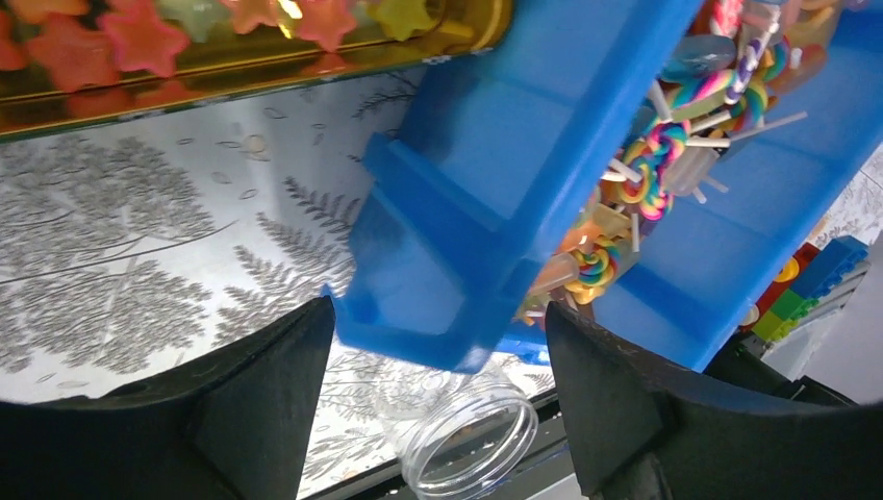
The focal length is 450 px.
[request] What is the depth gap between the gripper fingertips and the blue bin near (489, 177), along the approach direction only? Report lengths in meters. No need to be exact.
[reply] Close to 0.02 m.
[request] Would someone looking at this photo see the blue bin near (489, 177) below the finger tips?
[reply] No.
